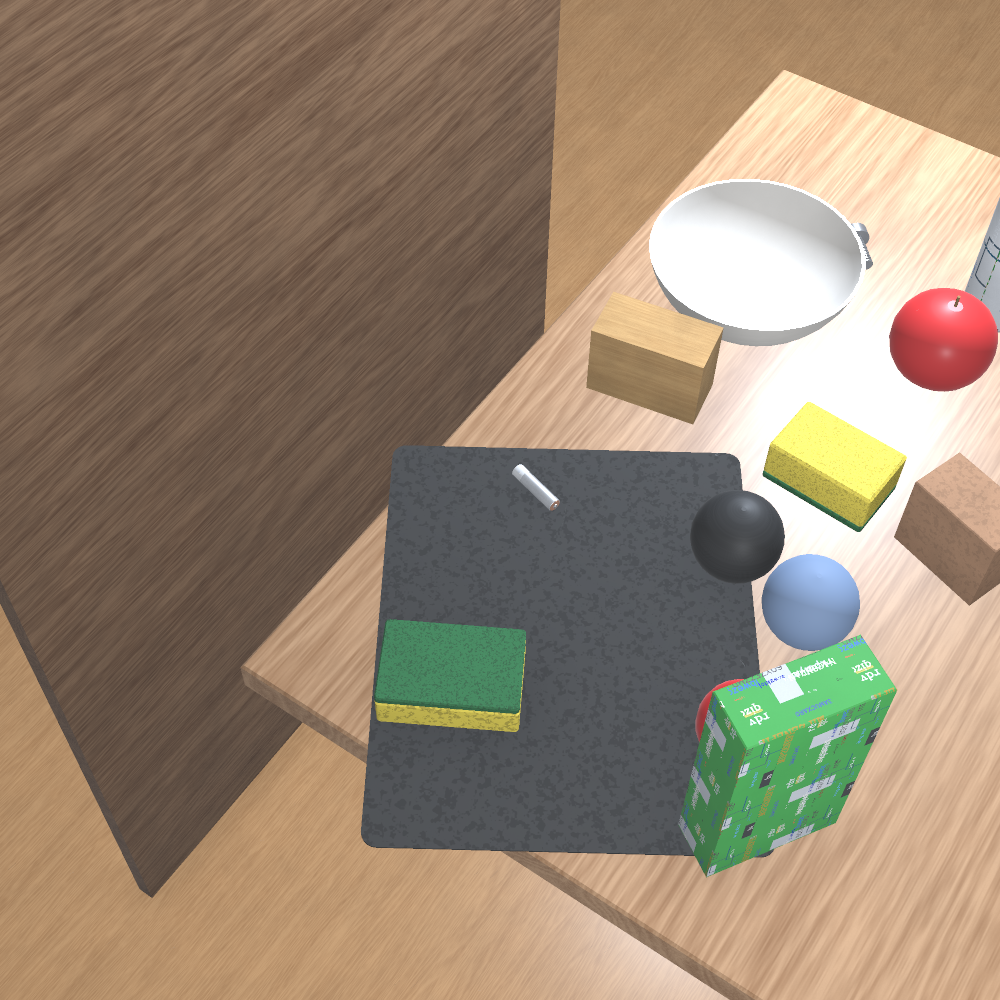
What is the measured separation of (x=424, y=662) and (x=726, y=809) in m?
0.24

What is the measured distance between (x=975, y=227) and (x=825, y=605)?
18.88 inches

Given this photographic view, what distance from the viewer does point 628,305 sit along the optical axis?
44.83 inches

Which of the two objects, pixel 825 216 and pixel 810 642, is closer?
pixel 810 642

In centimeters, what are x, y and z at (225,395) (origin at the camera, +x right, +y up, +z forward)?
(-25.1, 9.6, 134.5)

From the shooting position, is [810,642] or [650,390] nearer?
[810,642]

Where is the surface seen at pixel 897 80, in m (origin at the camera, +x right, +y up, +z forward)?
(0.718, 0.758, 2.656)

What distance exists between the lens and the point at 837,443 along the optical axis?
1094 mm

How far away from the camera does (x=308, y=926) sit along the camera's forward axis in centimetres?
171.6

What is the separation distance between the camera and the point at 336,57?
48.88 inches

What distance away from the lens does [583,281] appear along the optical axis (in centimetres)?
234.6

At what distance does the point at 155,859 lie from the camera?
1691 mm

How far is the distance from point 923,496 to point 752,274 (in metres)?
0.29

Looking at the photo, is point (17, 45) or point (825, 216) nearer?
point (17, 45)

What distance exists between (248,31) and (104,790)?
78.8 cm

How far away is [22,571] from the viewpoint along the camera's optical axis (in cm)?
120.7

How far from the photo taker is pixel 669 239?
1.22 meters
